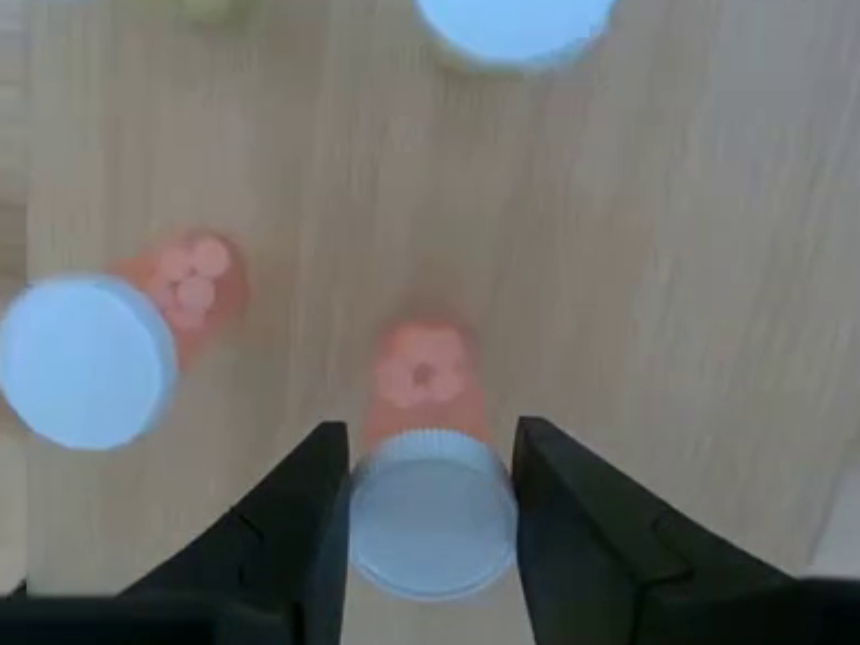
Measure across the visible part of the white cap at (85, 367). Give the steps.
Actual span ~ 2.7 cm
Edge pixels: (85, 274), (85, 447)
Span in the image = 447 - 274 = 173 px
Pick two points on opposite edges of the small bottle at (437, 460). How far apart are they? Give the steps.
Actual span ~ 1.8 cm
Edge pixels: (366, 460), (500, 460)
Span in the image = 500 - 366 = 134 px
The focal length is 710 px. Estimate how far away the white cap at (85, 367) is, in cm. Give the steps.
Distance = focal length * actual span / span in the image = 710 * 2.7 / 173 = 11.1 cm
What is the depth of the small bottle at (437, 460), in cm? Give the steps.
Distance = focal length * actual span / span in the image = 710 * 1.8 / 134 = 9.5 cm
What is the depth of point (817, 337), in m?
0.154
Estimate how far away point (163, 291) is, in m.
0.158
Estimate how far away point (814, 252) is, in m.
0.149
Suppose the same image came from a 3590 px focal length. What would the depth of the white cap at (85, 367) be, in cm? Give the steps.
Distance = focal length * actual span / span in the image = 3590 * 2.7 / 173 = 56.0 cm
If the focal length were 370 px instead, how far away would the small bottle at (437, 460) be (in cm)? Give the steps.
Distance = focal length * actual span / span in the image = 370 * 1.8 / 134 = 5.0 cm
